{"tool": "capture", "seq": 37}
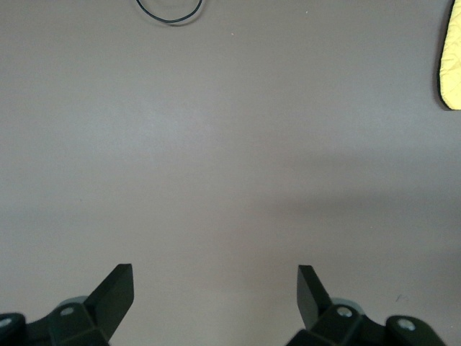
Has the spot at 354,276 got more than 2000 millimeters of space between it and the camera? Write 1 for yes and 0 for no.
0
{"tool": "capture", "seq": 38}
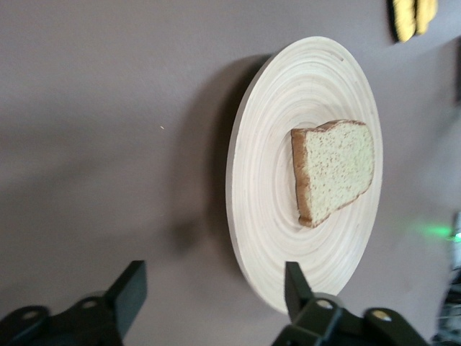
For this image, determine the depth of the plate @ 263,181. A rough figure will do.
approximately 284 millimeters
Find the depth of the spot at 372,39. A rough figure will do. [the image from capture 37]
approximately 565 millimeters
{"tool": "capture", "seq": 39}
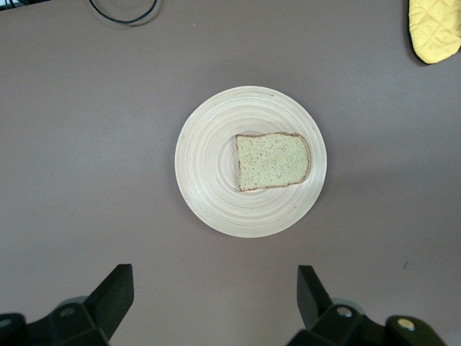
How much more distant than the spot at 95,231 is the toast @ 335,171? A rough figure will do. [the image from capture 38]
approximately 152 millimeters
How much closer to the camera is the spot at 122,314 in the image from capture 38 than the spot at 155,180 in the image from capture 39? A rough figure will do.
490 millimeters
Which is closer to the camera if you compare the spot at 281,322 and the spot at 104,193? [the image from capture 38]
the spot at 104,193
